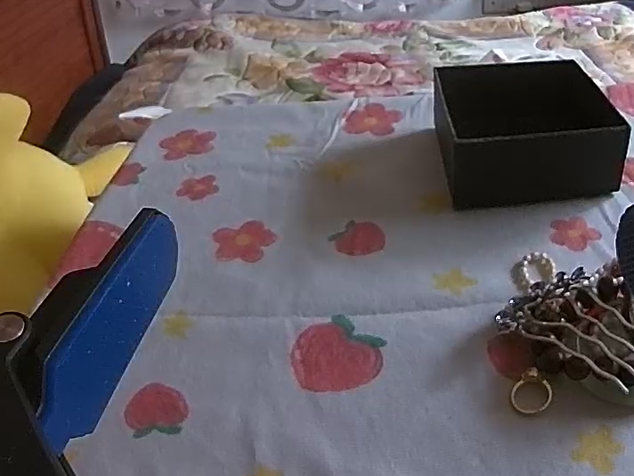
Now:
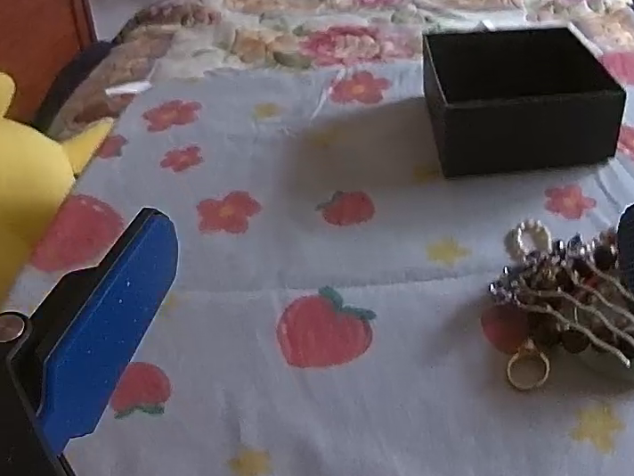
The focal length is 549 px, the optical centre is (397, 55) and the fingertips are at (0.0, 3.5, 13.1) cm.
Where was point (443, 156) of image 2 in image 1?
[453, 188]
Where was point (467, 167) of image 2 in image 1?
[475, 199]
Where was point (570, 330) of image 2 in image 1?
[572, 358]
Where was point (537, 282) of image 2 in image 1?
[541, 312]
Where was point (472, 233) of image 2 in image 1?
[479, 263]
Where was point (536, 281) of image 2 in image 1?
[540, 311]
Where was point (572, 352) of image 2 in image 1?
[574, 379]
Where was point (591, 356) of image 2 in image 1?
[592, 383]
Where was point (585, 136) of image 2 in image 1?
[590, 169]
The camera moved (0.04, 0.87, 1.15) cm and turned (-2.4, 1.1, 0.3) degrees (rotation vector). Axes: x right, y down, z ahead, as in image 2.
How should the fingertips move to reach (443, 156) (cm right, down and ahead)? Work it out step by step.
In image 1: (453, 188)
Lens distortion: small
Without the rotation = (453, 188) rotated by (2.4, -1.1, -0.3) degrees = (443, 163)
Shift in y = 163 - 156 = 7 px, too small to triangulate
Depth by eye ≈ 36.5 cm
Right of the camera = (x - centre x) × depth / focal length = (443 - 397) × 36.5 / 549 = 3.1 cm
Down from the camera = (y - centre y) × depth / focal length = (156 - 55) × 36.5 / 549 = 6.7 cm
Offset = (right, down, depth) - fingertips = (3.1, 6.7, 36.5) - (0.0, 3.5, 13.1) = (3.1, 3.2, 23.4) cm
Would the fingertips close on that exact spot? no
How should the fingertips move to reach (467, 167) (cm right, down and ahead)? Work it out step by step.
In image 1: (475, 199)
Lens distortion: small
Without the rotation = (475, 199) rotated by (2.4, -1.1, -0.3) degrees = (464, 174)
Shift in y = 174 - 167 = 7 px, too small to triangulate
Depth by eye ≈ 36.2 cm
Right of the camera = (x - centre x) × depth / focal length = (467 - 397) × 36.2 / 549 = 4.6 cm
Down from the camera = (y - centre y) × depth / focal length = (167 - 55) × 36.2 / 549 = 7.4 cm
Offset = (right, down, depth) - fingertips = (4.6, 7.4, 36.2) - (0.0, 3.5, 13.1) = (4.6, 3.9, 23.1) cm
Would the fingertips close on that exact spot? no
